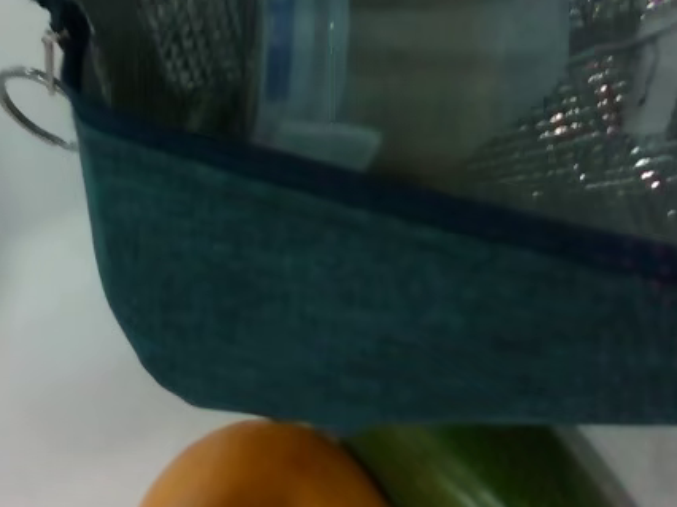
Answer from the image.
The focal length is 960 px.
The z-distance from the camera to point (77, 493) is 32.1 cm.
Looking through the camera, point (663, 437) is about 28.2 cm away.
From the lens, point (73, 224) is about 35.6 cm away.
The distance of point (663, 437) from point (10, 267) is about 23.1 cm.
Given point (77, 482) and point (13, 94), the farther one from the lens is point (13, 94).
